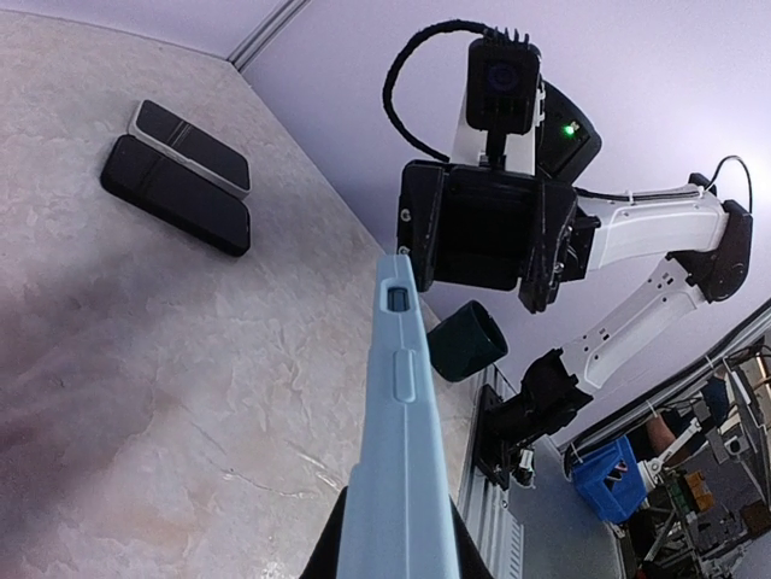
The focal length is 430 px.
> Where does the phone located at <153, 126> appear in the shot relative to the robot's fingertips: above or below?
Above.
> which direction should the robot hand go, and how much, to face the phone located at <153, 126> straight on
Left: 227 millimetres, then up: 76 millimetres.
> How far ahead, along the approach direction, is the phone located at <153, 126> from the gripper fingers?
324 millimetres.
